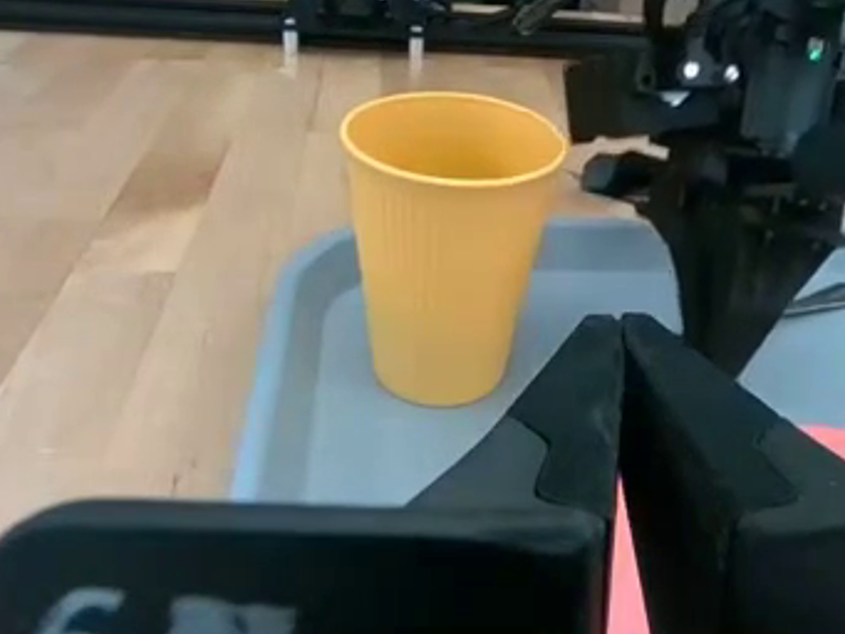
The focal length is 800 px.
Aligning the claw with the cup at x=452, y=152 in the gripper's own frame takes 0.047 m left and 0.034 m down.
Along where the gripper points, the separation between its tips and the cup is 0.217 m.
